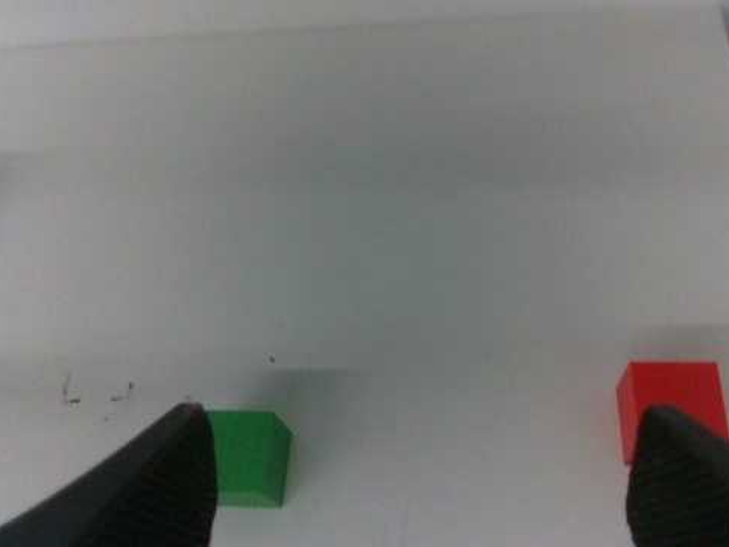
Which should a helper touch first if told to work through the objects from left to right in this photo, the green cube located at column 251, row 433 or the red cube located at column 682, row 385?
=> the green cube
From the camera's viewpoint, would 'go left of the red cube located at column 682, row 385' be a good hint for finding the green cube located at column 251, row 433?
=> yes
